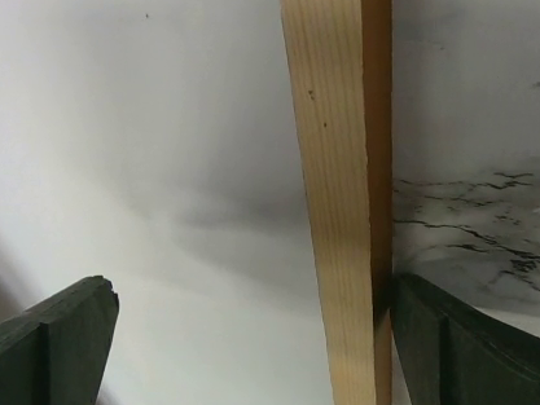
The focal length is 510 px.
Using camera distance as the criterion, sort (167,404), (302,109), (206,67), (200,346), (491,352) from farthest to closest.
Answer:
1. (167,404)
2. (200,346)
3. (206,67)
4. (302,109)
5. (491,352)

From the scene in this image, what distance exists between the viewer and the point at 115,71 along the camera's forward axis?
14.4 centimetres

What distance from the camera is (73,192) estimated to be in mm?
193

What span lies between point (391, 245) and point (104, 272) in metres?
0.135

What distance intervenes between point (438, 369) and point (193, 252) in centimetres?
10.2

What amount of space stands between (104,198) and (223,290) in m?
0.056

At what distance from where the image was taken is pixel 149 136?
0.156m

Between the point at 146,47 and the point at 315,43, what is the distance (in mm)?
55

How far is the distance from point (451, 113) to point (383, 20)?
2.6 cm

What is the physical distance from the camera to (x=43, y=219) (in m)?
0.215

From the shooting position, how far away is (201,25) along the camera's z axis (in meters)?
0.123

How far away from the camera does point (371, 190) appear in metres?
0.115

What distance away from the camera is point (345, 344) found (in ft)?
0.491

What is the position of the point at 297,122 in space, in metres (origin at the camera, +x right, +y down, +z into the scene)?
(0.006, -0.017, 0.111)

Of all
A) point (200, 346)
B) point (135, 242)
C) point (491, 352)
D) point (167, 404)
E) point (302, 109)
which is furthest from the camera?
point (167, 404)

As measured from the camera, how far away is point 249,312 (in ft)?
0.633

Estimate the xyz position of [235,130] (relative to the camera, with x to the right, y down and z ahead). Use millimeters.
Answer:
(-9, -20, 139)

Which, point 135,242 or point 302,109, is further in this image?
point 135,242

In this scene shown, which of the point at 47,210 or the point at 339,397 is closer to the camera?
the point at 339,397

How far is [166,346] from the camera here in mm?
241

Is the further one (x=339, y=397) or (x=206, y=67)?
(x=339, y=397)

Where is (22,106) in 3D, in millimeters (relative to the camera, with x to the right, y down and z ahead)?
(-84, -32, 173)

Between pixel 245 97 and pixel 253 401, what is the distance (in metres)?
0.164
